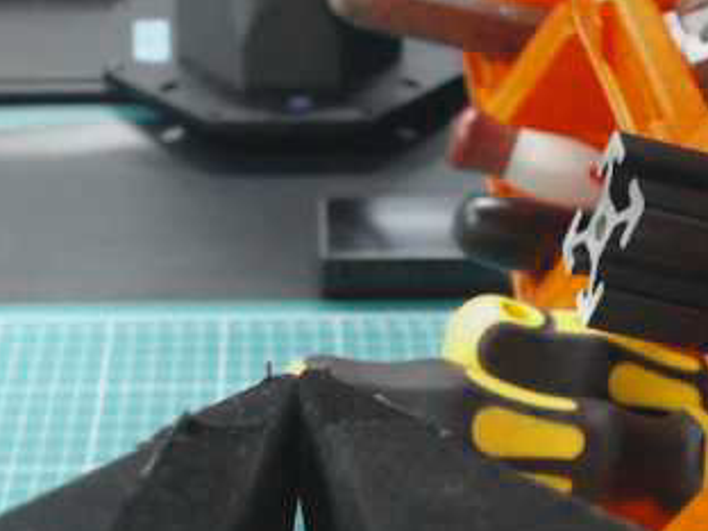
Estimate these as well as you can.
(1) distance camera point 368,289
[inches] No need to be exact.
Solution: 24 inches from the camera.
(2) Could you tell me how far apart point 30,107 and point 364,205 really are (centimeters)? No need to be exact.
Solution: About 21 centimeters, straight-line.
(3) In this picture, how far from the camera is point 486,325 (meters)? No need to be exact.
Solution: Point 486,325 sits about 0.31 meters away.
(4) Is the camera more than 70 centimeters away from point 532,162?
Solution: No.
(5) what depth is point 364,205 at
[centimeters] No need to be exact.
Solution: The camera is 63 centimeters from point 364,205.
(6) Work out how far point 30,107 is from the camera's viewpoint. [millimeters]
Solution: Approximately 744 millimeters.
